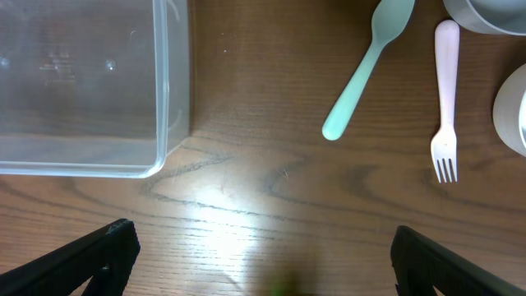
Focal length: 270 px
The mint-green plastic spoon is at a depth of 25.2 cm.
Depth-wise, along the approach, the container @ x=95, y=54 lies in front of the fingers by 22.4 cm.
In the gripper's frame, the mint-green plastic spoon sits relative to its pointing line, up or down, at 8.0 cm up.
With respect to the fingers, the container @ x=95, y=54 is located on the left.
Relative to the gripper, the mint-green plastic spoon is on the right.
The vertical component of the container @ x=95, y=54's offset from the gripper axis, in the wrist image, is 4.4 cm up.
